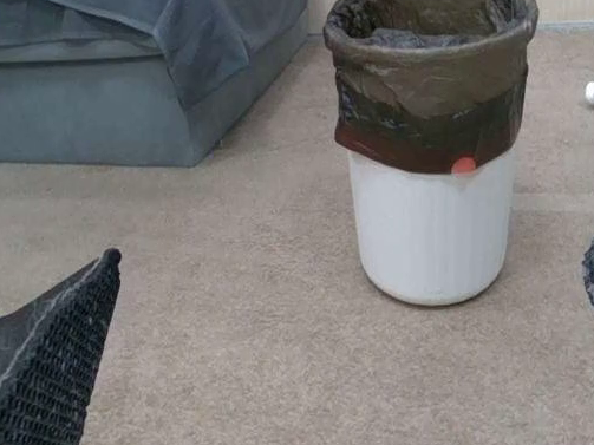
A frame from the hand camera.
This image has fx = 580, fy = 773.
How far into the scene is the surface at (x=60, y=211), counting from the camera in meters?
Around 0.968 m.
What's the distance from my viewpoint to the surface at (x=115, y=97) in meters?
Around 1.062 m.
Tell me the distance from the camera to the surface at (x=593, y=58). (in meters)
Around 1.272 m.
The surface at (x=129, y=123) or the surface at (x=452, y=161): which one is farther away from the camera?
The surface at (x=129, y=123).
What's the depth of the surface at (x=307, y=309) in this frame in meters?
Around 0.712 m.
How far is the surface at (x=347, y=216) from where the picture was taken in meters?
Around 0.869 m.
